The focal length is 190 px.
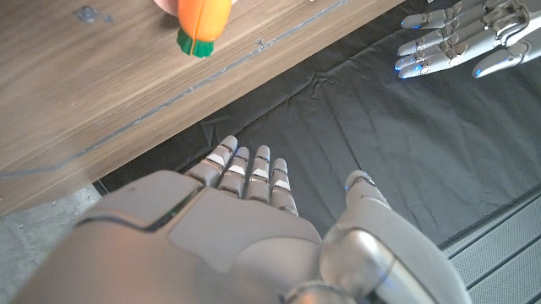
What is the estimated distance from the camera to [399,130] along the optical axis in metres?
0.640

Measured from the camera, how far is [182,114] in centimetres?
44.2

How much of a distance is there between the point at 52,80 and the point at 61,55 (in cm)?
3.3

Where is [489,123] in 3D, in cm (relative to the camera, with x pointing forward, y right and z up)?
(65.7, 75.3, 11.3)

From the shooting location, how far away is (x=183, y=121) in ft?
1.629

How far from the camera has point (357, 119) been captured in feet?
2.067

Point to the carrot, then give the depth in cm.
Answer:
[203, 20], 14.6 cm

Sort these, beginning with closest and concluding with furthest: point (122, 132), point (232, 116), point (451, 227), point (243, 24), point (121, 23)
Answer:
point (121, 23)
point (243, 24)
point (122, 132)
point (232, 116)
point (451, 227)

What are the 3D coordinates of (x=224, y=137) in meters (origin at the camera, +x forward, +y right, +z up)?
(0.613, -0.161, 0.065)

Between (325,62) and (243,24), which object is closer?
(243,24)

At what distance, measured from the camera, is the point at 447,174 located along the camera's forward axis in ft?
2.188

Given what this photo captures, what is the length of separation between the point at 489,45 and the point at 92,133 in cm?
53.8

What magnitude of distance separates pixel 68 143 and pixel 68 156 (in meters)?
0.061

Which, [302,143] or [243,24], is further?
[302,143]

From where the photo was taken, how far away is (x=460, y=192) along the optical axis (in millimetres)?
679

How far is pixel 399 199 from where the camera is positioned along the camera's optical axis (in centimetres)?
67.1

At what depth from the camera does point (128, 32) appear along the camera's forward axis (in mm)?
165

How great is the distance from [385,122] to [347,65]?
0.221 meters
